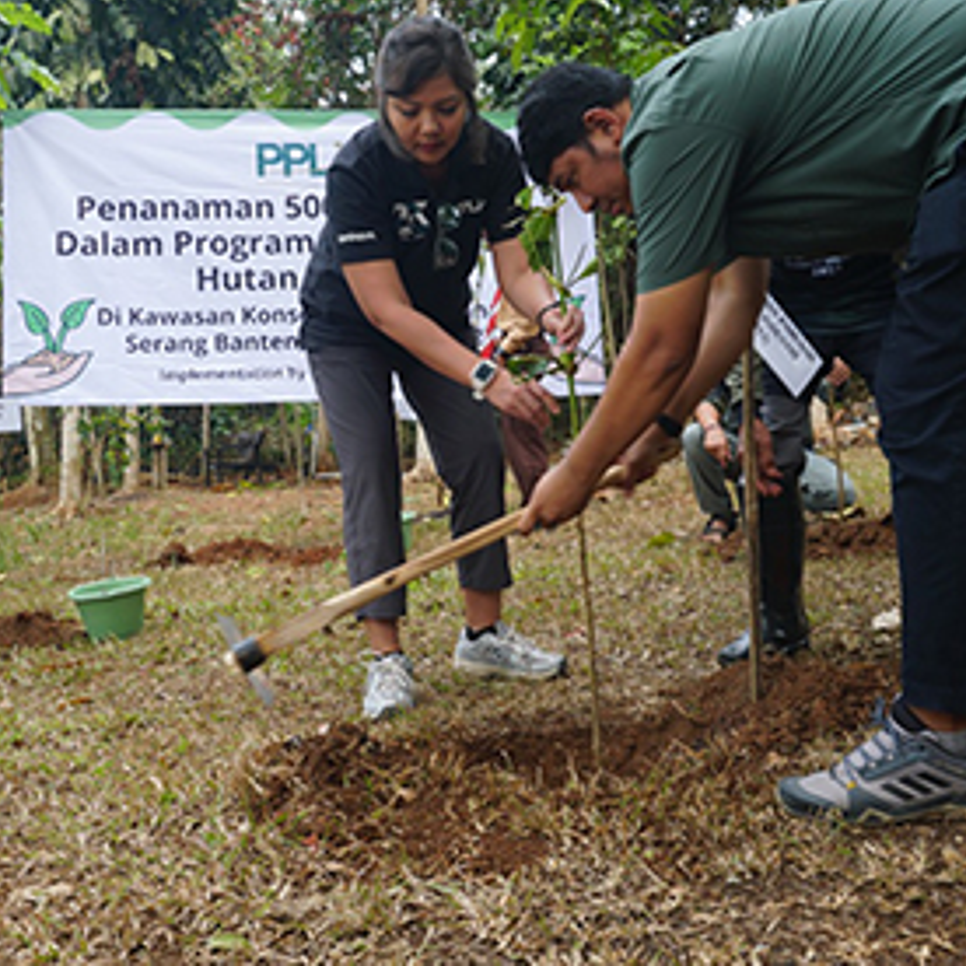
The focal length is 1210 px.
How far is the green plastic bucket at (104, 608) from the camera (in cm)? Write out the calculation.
Edges: (68, 593), (148, 593)
Physical span ≈ 29.8 cm
Span in pixels = 148 − 68 = 80 px
Distance from the camera = focal length × physical span / span in pixels = 1210 × 29.8 / 80 = 450.7 cm
